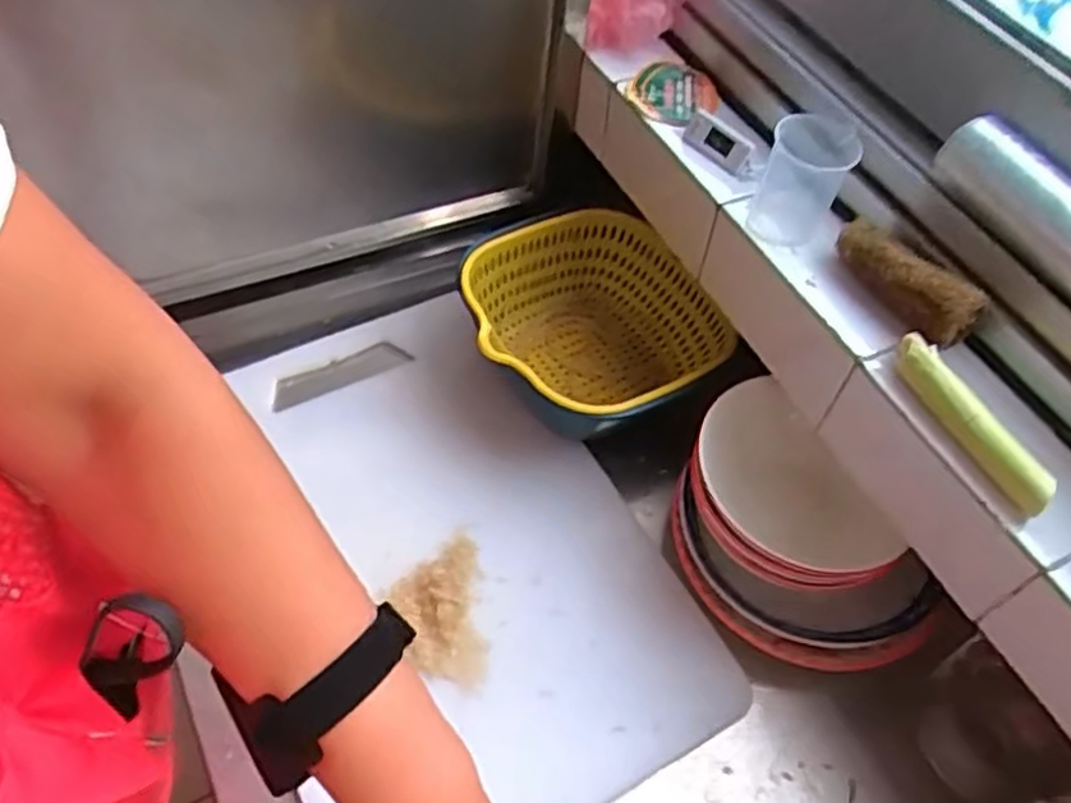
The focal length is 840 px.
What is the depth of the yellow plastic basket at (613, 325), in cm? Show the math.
Edges: (475, 327), (733, 327)
True size: about 21.6 cm
Apparent size = 733 - 475 = 258 px
Distance from the camera = focal length * true size / apparent size = 840 * 21.6 / 258 = 70.3 cm
